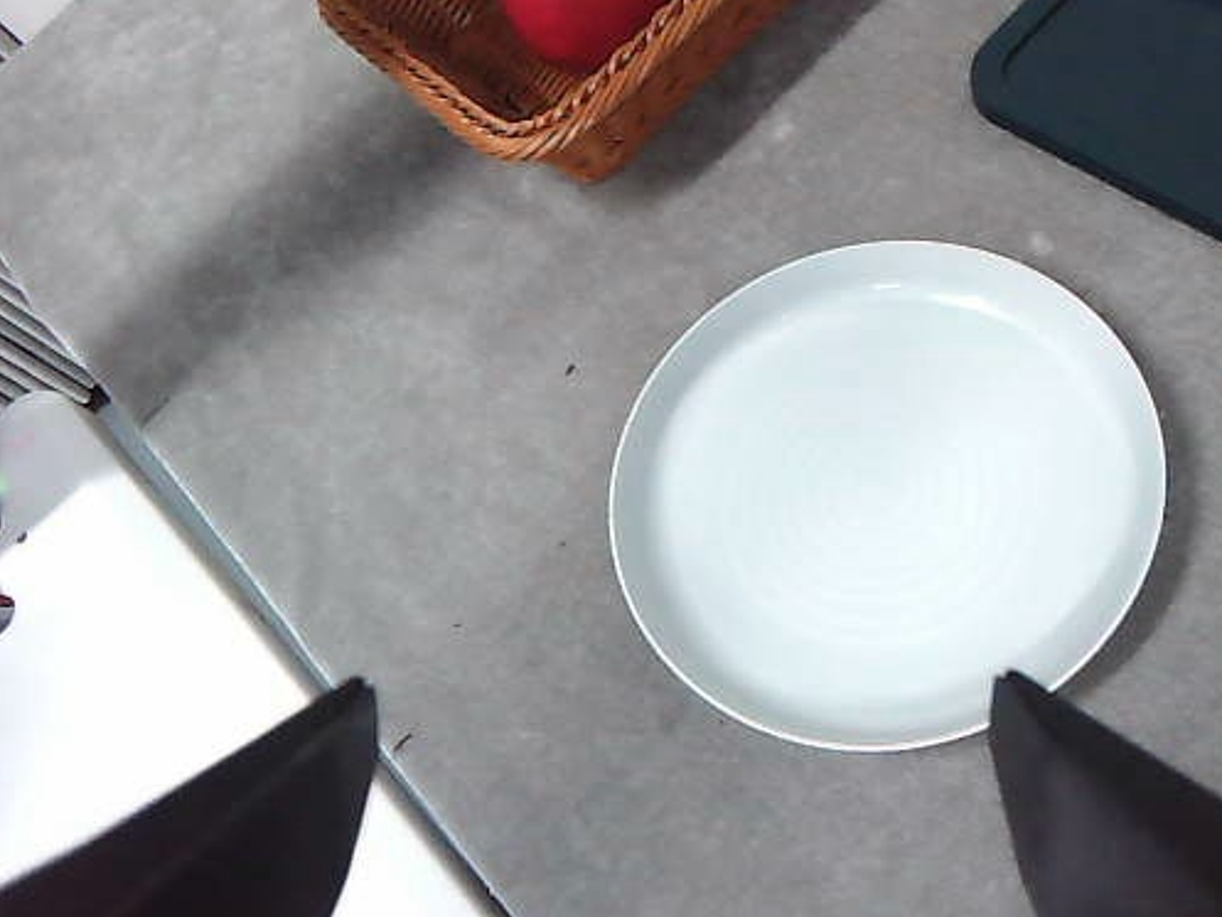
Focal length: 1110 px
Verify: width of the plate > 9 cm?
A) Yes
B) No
A)
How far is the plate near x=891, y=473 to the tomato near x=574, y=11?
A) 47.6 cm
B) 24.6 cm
B)
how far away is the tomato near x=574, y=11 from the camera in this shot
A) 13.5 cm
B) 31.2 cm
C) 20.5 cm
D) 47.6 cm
D)
